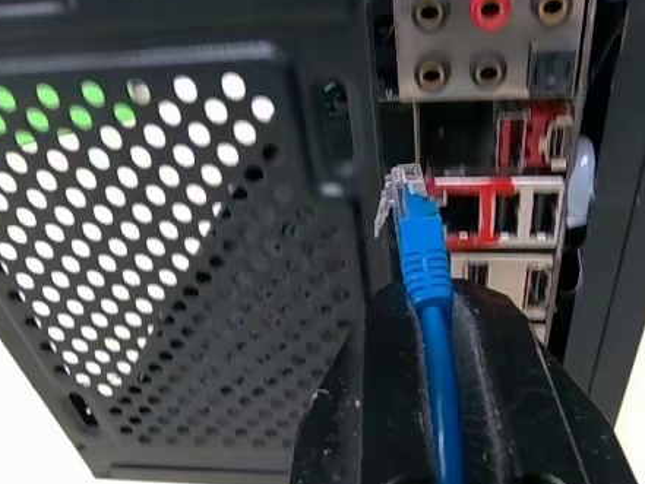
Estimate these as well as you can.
Find the distance between the red-trimmed port seen at (468, 209) and the camera. No need to be exact. -> Roughly 138 mm.
What's the camera depth reading for point (534, 215)? No need to be exact. -> Roughly 136 mm.
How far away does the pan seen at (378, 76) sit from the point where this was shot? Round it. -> I'd need a view that shows the pan, and this one doesn't.
What is the depth value of point (603, 281)? No need to be exact. -> Roughly 145 mm.
